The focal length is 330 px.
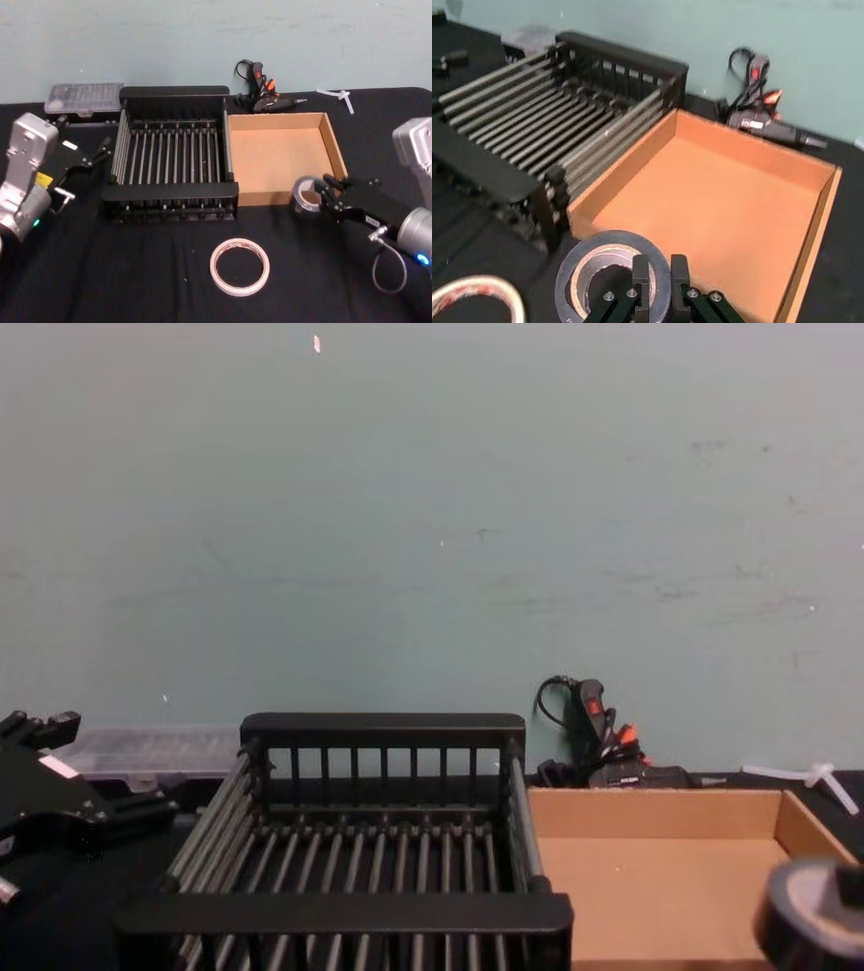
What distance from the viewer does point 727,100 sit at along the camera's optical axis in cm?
51.2

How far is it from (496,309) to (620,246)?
0.505ft

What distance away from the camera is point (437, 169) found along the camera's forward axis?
385mm

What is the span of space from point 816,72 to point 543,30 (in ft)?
1.519

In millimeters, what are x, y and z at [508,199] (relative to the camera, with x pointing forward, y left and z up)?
(244, 102, -28)

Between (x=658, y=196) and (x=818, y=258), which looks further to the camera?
(x=658, y=196)

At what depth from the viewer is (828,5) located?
1.208 feet

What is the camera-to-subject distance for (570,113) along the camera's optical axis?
0.468m

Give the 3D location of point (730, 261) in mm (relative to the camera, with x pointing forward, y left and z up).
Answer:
(306, -76, -92)

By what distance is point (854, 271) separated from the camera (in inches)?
11.76

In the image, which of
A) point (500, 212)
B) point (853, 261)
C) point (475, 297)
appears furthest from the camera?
point (500, 212)

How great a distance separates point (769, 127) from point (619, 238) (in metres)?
0.310

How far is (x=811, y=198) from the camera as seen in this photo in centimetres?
36.8

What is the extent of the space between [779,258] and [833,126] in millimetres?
231

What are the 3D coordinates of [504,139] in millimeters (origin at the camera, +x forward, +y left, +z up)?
(423, 183, 29)

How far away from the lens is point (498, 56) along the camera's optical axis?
0.644 meters

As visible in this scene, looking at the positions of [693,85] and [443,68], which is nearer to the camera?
[443,68]

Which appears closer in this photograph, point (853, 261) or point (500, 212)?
point (853, 261)

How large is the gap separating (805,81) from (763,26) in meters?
0.089

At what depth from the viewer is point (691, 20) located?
0.471 meters

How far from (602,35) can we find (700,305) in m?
0.526

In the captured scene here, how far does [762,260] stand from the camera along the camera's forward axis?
307mm

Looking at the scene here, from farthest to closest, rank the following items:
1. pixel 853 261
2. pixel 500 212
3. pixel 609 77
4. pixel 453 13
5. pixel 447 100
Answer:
pixel 453 13 > pixel 609 77 > pixel 447 100 > pixel 500 212 > pixel 853 261
